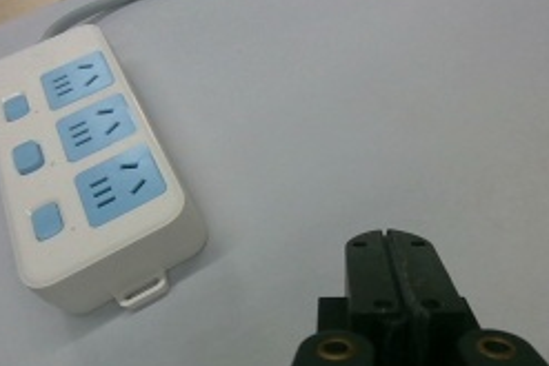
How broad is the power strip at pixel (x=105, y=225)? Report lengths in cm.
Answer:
7.0 cm.
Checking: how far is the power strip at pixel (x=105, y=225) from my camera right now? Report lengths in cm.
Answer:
19.4 cm.
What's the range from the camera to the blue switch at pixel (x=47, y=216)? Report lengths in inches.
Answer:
7.9 in.
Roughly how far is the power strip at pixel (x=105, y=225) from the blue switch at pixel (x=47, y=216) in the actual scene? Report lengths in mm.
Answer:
29 mm.
